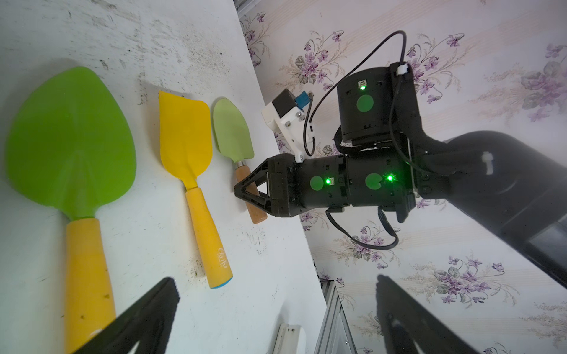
Question: Does the robot need to move its hand up or down, as its camera sees things, to point at the bright green plastic shovel seen at 70,138?
[A] down
[B] up
Answer: B

Question: Which way, and how far, should the hand shift sideways to be centered on the bright green plastic shovel seen at 70,138?
[A] right: 16 cm
[B] left: 16 cm
Answer: B

